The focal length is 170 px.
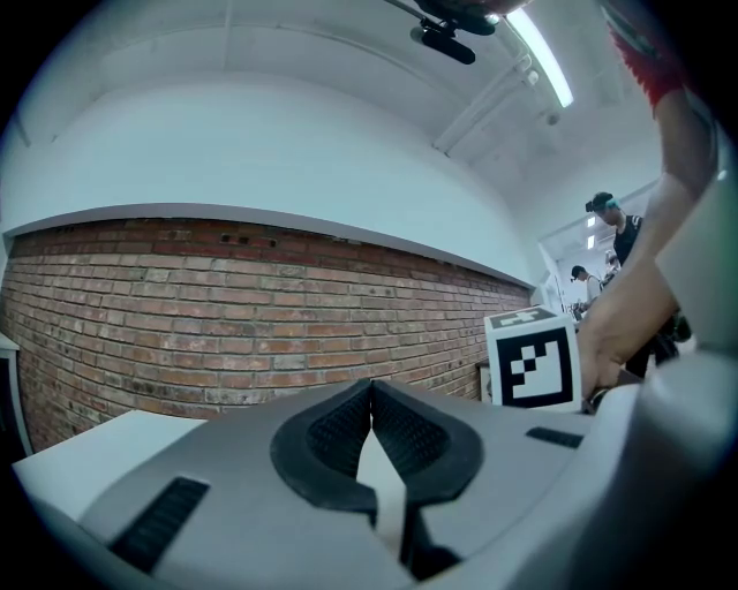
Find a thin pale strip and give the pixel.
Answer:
(385, 483)

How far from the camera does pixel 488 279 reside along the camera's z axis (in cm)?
146.1

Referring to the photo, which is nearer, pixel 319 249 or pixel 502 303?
pixel 319 249

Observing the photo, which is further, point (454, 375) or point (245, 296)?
point (454, 375)

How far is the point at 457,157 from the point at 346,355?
2673mm

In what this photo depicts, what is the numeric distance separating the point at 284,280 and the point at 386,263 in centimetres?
51.7

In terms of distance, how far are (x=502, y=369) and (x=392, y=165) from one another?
4.257 ft

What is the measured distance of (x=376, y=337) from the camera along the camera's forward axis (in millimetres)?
776

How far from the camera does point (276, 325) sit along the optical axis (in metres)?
0.596

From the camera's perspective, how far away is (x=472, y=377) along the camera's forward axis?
1.034 meters

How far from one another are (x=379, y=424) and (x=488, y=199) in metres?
2.663

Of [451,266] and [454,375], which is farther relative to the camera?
[451,266]

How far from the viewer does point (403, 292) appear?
0.916 meters

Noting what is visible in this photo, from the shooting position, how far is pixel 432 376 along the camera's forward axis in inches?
34.44

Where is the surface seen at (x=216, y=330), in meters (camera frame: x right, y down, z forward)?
(-0.539, 0.126, 0.493)

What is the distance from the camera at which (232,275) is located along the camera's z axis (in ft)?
1.842

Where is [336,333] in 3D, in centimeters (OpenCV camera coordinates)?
(-13.4, 16.0, 69.3)

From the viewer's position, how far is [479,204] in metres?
1.582
